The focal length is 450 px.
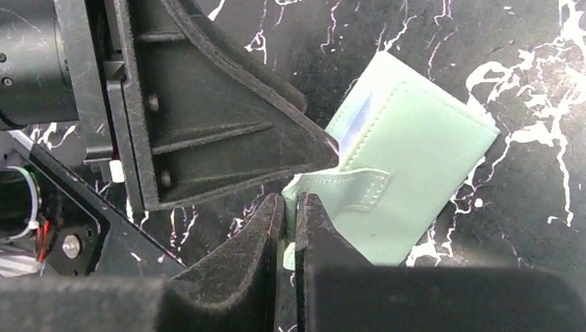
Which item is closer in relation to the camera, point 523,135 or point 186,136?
point 186,136

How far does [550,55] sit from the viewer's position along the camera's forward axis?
21.6 centimetres

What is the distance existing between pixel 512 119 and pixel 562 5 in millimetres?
60

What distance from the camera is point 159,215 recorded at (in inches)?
13.86

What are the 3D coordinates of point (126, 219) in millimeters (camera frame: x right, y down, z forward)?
(-135, 43, 374)

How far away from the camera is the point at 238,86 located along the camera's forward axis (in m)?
0.174

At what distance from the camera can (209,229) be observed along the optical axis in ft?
1.076

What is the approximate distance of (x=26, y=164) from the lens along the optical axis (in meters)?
0.426

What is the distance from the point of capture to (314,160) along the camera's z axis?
0.193 metres

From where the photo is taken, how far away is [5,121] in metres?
0.184

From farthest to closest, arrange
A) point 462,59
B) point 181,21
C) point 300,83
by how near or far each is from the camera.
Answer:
point 300,83
point 462,59
point 181,21

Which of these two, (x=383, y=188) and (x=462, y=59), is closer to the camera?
(x=383, y=188)

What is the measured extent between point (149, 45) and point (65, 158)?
11.57 inches

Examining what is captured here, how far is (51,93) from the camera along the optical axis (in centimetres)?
17.7

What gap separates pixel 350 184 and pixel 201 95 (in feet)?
0.262

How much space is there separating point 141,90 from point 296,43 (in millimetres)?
153

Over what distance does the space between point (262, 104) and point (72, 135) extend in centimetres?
29.0

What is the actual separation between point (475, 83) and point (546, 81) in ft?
0.113

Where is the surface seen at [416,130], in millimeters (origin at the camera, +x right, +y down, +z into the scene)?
(58, -17, 208)

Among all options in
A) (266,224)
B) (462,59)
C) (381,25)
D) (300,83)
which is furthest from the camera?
(300,83)

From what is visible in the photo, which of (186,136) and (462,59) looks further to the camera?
(462,59)

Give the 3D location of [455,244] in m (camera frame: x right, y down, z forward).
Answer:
(0.088, 0.042, 0.242)

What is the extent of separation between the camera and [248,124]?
18.0 centimetres
